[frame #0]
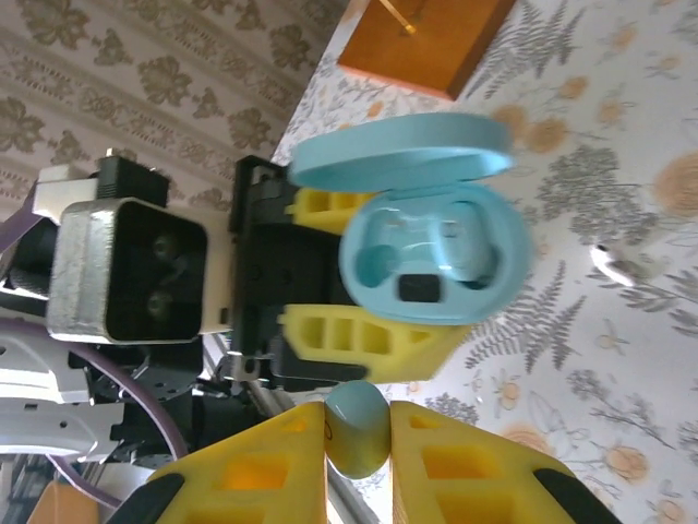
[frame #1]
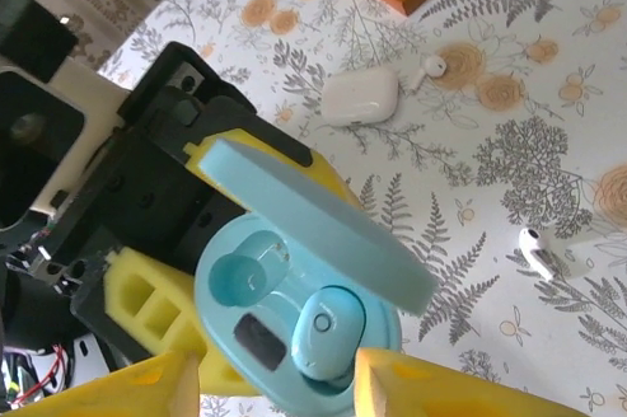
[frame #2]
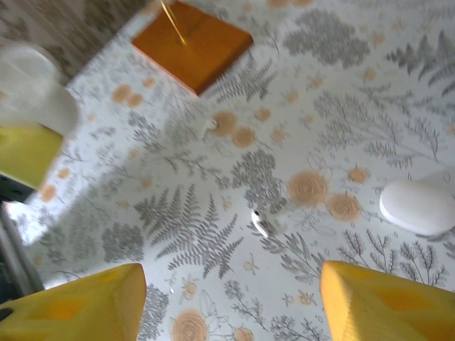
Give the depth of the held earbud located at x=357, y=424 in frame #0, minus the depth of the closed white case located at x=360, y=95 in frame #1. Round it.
-29 cm
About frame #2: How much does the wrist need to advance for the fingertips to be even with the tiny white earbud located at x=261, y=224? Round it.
18 cm
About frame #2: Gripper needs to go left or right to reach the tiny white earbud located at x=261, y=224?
right
